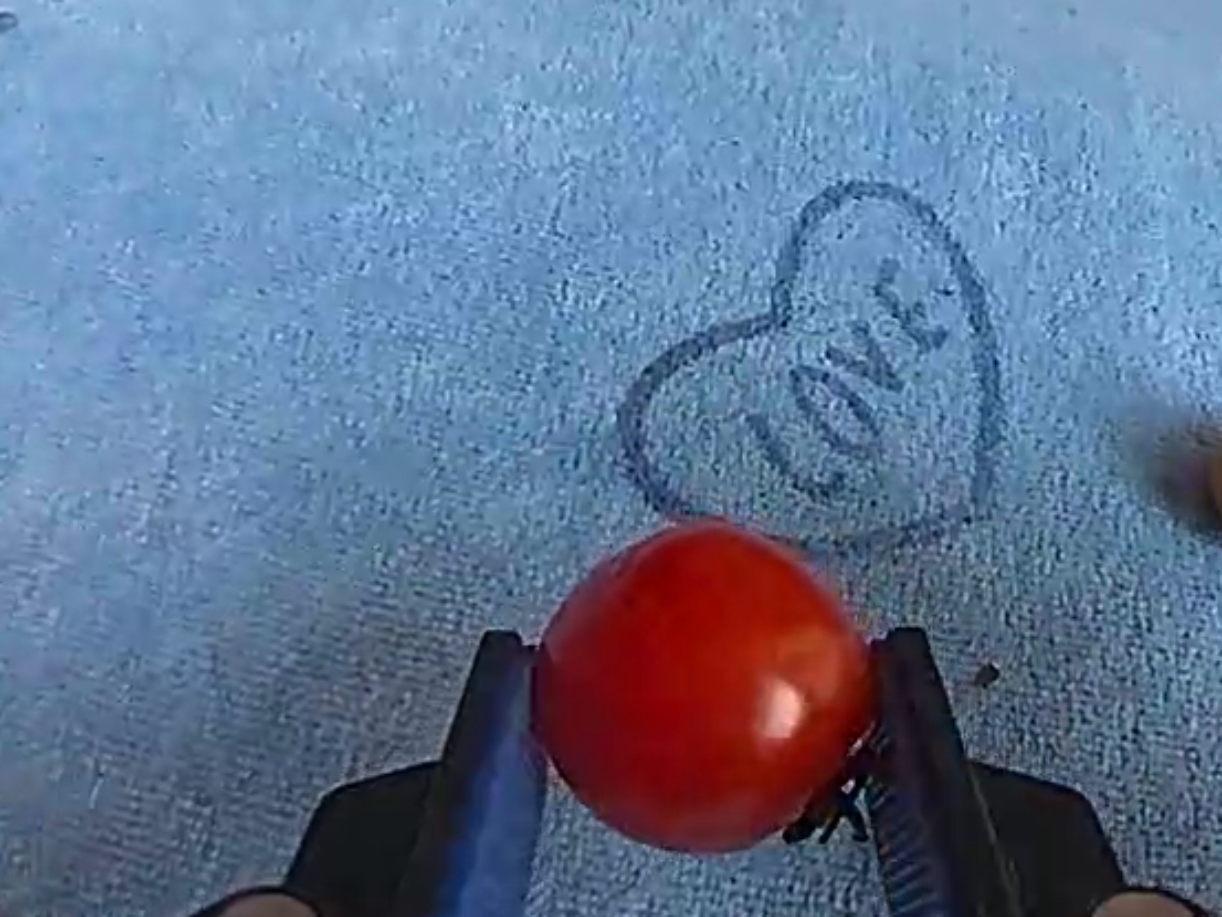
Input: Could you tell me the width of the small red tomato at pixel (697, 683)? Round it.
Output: I'd put it at 3 centimeters.
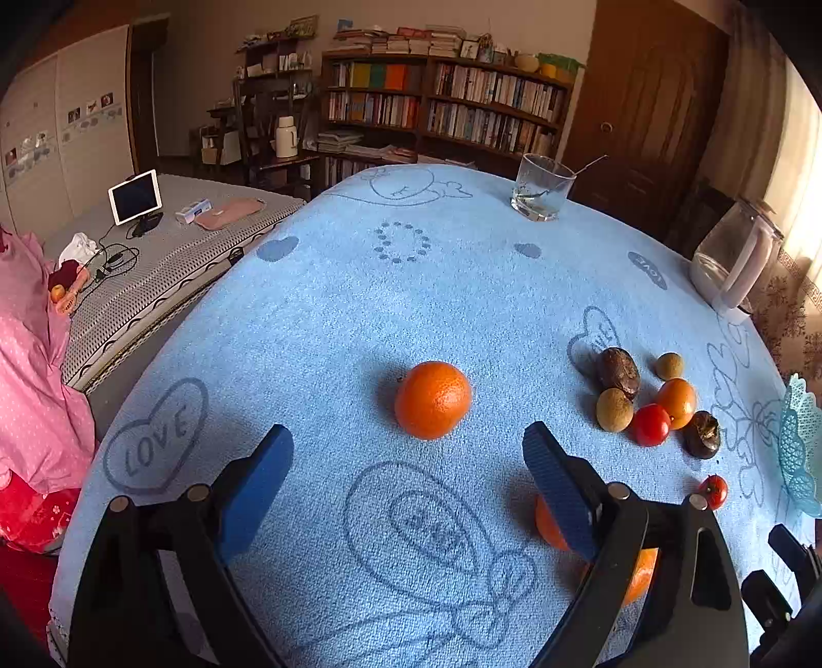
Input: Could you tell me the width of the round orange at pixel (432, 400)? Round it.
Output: I'd put it at 3 centimeters.
